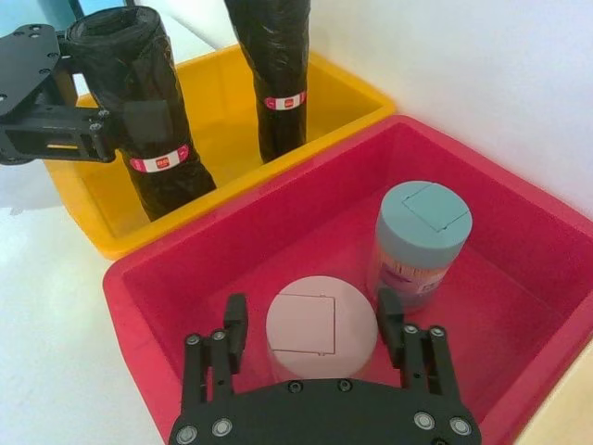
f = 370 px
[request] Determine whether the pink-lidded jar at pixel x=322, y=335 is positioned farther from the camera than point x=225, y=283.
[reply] No
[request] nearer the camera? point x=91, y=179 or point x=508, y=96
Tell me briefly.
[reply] Going with point x=508, y=96.
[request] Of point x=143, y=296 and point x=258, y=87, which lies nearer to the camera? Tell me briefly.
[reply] Going with point x=143, y=296.
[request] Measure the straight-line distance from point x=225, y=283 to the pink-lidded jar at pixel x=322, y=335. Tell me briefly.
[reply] Straight line: 11.8 cm.
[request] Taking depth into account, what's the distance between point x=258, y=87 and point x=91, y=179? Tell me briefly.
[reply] It's about 17.3 cm.
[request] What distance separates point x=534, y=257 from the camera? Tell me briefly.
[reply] Somewhere near 23.3 cm.
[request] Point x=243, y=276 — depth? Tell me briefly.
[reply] That's 26.1 cm.
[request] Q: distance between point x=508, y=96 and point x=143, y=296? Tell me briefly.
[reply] 25.2 cm or so.
